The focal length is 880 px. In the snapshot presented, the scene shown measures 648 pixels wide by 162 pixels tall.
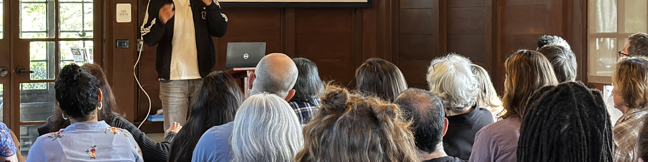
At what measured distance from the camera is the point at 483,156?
2.90m

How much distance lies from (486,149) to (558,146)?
1.40 m

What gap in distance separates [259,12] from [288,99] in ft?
11.5

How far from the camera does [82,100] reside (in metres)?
2.93

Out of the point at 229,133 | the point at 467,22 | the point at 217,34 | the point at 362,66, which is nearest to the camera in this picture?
the point at 229,133

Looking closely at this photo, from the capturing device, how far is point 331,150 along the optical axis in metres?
1.59

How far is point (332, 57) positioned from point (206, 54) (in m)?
1.99

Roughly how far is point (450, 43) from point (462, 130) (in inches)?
147

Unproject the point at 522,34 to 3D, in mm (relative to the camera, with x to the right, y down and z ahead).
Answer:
(1440, -335, 6448)

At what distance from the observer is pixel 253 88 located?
3.63 m

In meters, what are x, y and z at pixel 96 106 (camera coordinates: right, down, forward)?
(-0.78, 0.09, 2.98)

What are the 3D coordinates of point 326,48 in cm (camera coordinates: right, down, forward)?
(2, -27, 735)

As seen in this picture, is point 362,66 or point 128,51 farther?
point 128,51

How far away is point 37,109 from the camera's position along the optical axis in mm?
6545

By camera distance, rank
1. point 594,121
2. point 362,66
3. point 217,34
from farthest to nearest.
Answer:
point 217,34, point 362,66, point 594,121

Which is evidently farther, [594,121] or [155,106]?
[155,106]

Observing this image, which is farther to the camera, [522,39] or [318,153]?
[522,39]

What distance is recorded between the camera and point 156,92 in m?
6.87

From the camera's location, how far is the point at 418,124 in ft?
7.25

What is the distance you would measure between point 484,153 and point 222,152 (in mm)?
873

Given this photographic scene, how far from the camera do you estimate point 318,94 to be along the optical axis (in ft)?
12.6

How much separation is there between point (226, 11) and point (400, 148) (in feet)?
17.9

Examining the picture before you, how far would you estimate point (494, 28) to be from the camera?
6.58 m
